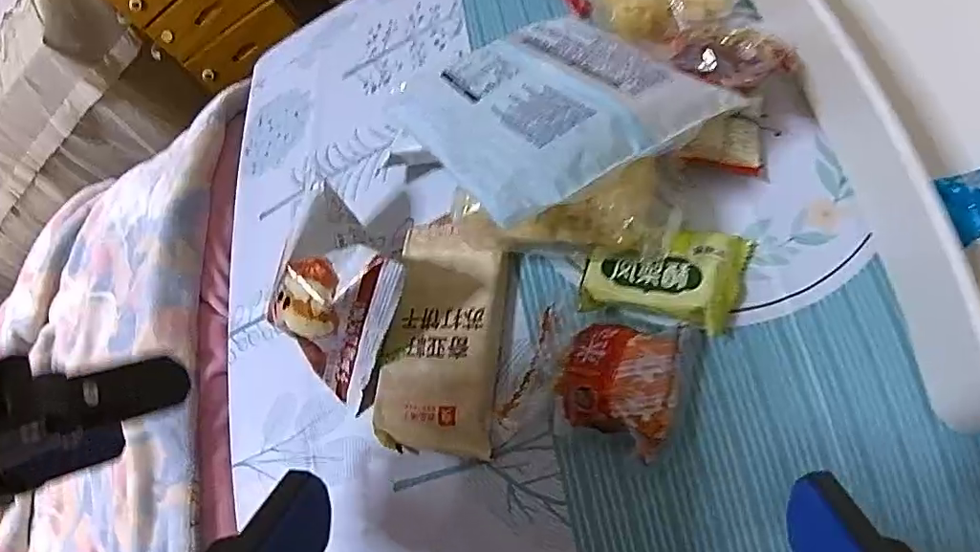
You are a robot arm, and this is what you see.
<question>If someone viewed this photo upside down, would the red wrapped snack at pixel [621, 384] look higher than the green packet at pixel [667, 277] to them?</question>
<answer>yes</answer>
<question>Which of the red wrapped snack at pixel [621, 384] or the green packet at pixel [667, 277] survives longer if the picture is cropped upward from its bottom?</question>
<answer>the green packet</answer>
